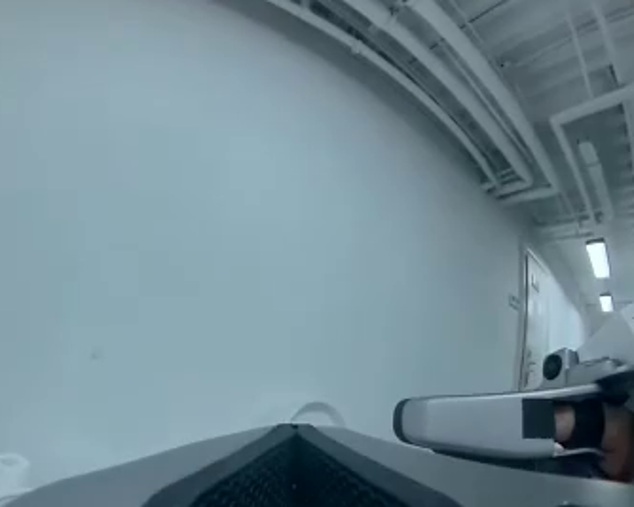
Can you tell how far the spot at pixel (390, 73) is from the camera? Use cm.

128.3 centimeters

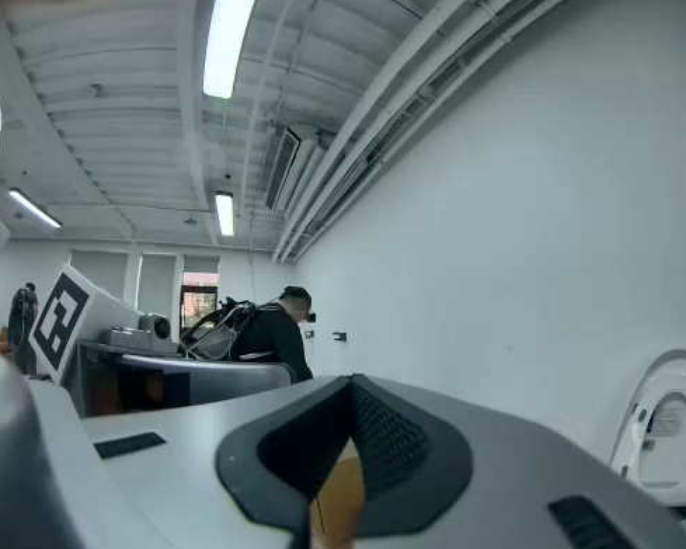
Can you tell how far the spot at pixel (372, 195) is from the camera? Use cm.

189.4 centimeters

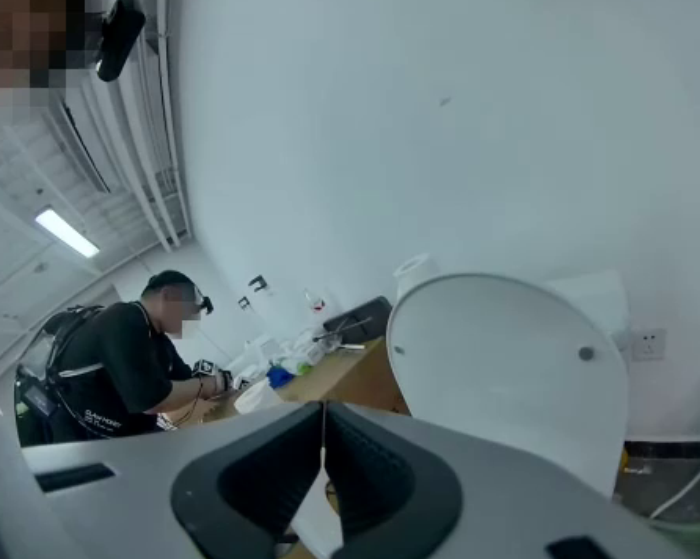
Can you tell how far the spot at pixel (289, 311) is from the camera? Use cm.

174.9 centimeters

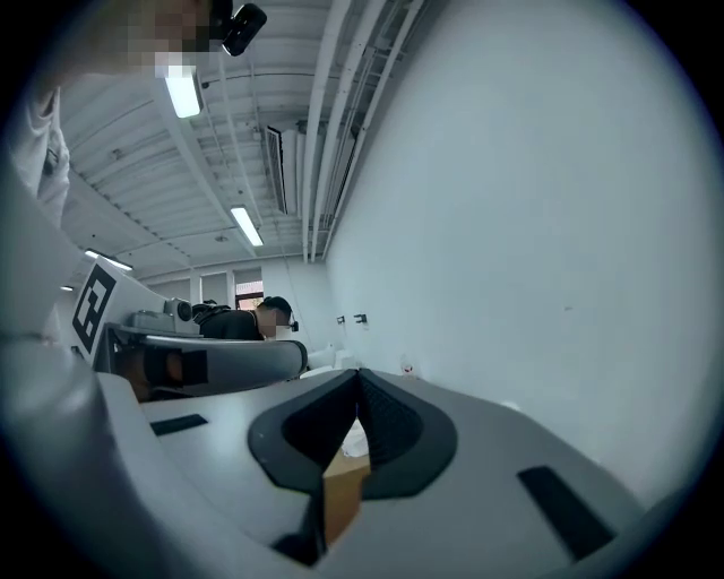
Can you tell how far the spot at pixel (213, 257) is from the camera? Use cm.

307.8 centimeters

